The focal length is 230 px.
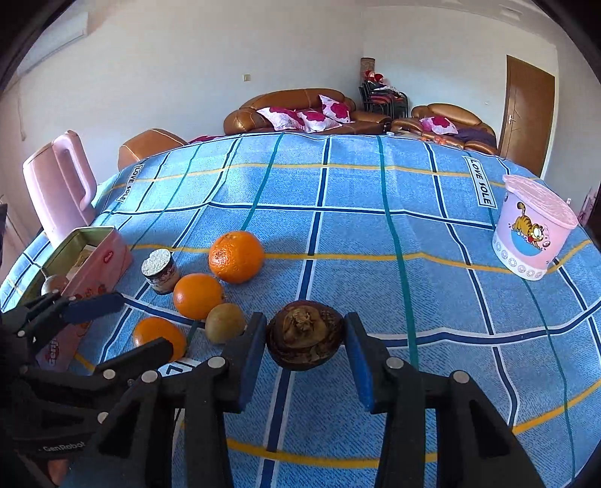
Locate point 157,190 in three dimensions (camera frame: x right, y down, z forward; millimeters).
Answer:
(-252, -118, 330)

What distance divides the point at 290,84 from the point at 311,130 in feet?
3.524

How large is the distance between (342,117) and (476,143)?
180.2 cm

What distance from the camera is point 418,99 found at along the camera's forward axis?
2.782 m

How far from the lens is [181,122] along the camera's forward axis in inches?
70.77

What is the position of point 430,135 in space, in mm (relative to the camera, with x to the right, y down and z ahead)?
(1556, -1512, 2219)

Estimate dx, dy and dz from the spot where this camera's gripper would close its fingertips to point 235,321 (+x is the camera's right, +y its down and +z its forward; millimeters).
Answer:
(-45, 4, 12)

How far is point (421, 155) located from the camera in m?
0.275

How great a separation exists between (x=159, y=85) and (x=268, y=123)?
122.5cm

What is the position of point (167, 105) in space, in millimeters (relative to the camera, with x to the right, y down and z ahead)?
(-1329, -1500, 1595)

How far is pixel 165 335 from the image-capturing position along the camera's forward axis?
0.411 feet

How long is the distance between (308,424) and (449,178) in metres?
0.322

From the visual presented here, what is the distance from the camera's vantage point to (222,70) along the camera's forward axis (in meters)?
1.757

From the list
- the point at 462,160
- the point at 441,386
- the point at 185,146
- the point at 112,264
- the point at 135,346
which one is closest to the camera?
the point at 441,386

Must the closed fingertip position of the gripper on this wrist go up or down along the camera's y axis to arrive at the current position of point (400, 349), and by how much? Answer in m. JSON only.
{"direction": "down", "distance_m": 0.022}

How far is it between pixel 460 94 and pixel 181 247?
408.9 centimetres

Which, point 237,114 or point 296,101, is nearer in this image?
point 237,114

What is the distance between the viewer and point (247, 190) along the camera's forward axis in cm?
28.3

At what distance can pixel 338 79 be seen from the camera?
281.9cm

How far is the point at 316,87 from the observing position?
2669mm

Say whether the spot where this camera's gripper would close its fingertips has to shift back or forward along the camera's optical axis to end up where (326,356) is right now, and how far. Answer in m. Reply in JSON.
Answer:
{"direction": "back", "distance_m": 0.024}

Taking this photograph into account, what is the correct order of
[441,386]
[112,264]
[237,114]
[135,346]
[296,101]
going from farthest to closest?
1. [296,101]
2. [237,114]
3. [112,264]
4. [135,346]
5. [441,386]

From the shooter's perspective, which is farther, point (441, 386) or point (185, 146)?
point (185, 146)

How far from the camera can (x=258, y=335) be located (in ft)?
0.326

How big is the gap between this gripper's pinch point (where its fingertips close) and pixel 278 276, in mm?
68

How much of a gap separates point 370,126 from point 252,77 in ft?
5.145

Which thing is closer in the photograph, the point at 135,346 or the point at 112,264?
the point at 135,346
